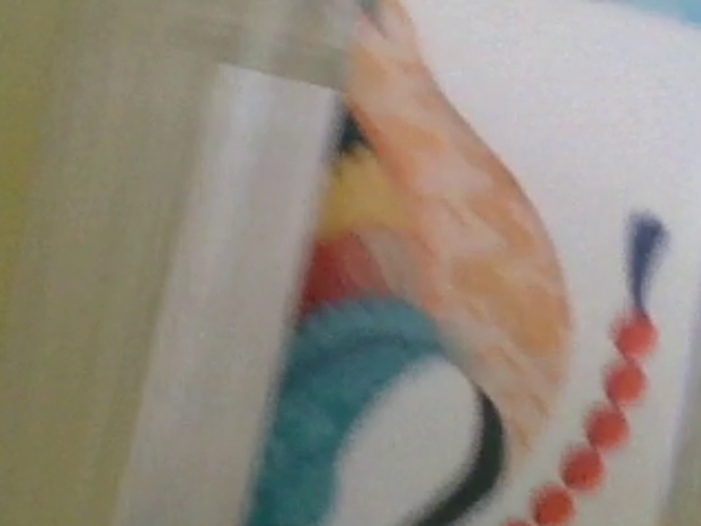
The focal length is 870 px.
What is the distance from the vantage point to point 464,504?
0.07 m

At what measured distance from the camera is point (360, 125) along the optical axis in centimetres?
6.7

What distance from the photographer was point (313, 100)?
67 mm

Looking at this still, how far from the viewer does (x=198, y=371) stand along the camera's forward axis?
2.47 inches

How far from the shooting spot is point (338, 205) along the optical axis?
0.220 ft

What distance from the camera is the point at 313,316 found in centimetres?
6.7
